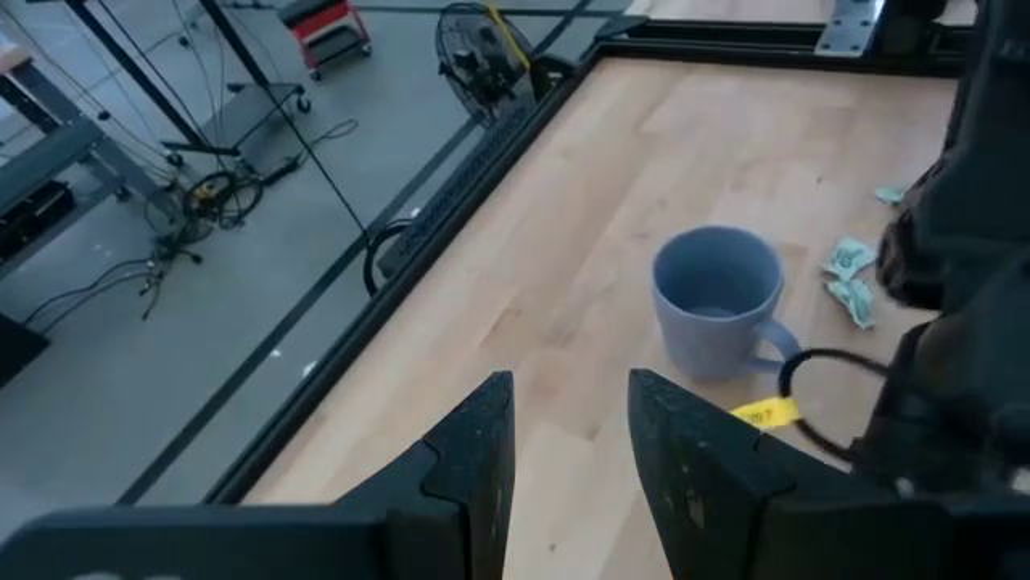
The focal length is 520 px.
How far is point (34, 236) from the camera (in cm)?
224.2
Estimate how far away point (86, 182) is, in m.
2.470
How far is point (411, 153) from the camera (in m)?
2.409
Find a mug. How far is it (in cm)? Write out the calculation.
Pixel: (716, 273)
Edge pixels: (706, 228), (737, 376)
Apparent size = √((737 - 706)² + (376 - 228)²) = 151 px
Actual size ≈ 11.6 cm
Depth = focal length × actual size / apparent size = 520 × 11.6 / 151 = 39.9 cm
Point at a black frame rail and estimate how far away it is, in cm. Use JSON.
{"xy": [924, 50], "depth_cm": 57.2}
